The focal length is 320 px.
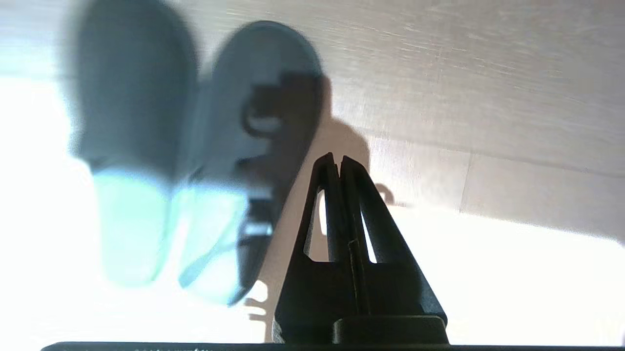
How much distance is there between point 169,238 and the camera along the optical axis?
300 mm

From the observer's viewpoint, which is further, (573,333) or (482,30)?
(573,333)

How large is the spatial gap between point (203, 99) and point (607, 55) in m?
0.434

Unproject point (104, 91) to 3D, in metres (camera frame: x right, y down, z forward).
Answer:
(-0.188, -0.075, 0.280)

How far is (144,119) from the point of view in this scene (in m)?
0.285

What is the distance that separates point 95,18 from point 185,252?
22.6 cm

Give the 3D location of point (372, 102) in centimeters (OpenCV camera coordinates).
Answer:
(5.9, -7.4, 31.5)

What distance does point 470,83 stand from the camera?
1.073 ft

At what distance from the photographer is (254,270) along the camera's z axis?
310mm

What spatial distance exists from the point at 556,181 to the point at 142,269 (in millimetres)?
452

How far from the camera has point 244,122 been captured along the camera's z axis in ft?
0.970

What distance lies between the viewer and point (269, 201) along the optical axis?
0.303 m

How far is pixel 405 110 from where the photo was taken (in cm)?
32.1

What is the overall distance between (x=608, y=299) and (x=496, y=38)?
0.342 meters

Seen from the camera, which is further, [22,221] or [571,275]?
[571,275]

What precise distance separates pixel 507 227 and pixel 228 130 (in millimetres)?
319

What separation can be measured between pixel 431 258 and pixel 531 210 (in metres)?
0.129

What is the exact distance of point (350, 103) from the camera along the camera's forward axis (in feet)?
1.026

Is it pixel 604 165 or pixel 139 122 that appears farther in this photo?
pixel 604 165

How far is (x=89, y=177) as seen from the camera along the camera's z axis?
28.6 cm

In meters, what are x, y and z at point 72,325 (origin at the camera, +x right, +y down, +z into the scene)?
(-0.232, 0.145, 0.299)
